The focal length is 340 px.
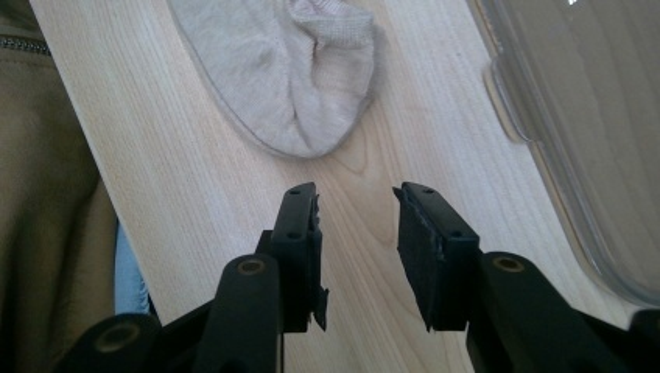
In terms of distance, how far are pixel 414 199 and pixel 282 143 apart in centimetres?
8.6

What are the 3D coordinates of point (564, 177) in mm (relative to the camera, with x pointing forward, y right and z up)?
(161, 112, 4)

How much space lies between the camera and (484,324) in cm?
6.6

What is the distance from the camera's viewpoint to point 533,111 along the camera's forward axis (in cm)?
16.0

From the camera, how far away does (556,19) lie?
159 mm

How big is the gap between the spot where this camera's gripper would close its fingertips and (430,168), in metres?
0.066

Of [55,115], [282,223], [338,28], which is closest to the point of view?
[282,223]

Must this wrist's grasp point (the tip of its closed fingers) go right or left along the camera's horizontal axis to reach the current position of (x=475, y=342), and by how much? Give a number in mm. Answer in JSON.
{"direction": "right", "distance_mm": 21}

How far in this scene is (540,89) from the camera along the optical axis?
160 mm

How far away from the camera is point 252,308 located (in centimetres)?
6.0

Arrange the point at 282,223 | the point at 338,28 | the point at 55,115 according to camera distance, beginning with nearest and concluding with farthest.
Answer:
the point at 282,223, the point at 338,28, the point at 55,115

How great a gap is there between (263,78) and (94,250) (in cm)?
15.1

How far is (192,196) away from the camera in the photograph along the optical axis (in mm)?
164

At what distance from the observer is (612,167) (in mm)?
160

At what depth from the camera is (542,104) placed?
16.0cm

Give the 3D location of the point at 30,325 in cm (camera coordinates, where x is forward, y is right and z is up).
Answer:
(18.5, -16.4, -7.7)

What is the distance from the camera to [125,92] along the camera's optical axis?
16.4cm

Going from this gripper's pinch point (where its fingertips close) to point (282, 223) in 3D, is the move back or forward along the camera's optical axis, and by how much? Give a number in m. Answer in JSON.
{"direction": "back", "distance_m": 0.029}

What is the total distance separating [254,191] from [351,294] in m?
0.068

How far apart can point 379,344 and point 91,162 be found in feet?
0.608

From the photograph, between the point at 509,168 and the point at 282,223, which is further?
the point at 509,168

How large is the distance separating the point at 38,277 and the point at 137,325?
173 mm

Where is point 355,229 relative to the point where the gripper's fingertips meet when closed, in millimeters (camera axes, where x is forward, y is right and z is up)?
(51, 4, -14)

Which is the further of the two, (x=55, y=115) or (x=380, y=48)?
(x=55, y=115)

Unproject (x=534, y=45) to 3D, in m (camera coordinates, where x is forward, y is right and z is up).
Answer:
(0.160, 0.098, 0.067)

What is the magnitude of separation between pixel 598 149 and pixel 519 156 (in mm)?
38
